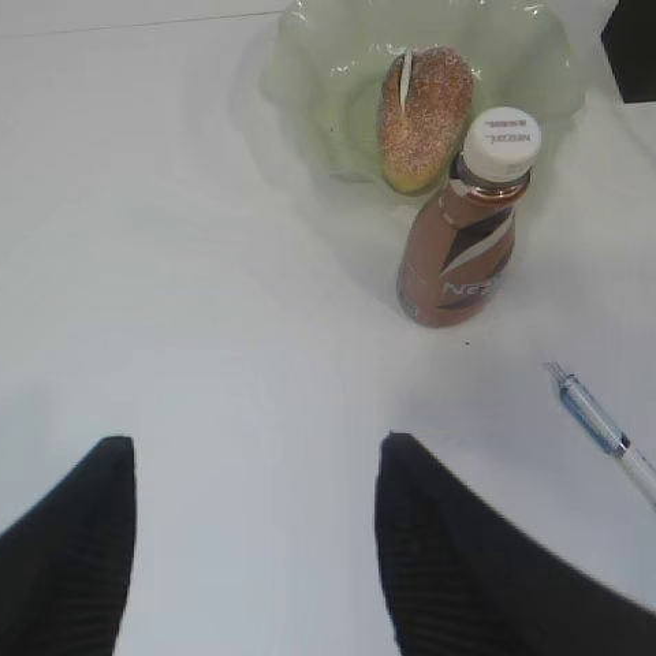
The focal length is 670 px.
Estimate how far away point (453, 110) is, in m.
0.445
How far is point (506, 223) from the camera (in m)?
0.344
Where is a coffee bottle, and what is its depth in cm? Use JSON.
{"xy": [462, 238], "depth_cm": 35.0}
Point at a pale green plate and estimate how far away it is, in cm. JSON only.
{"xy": [338, 47], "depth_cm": 52.4}
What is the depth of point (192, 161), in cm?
51.3
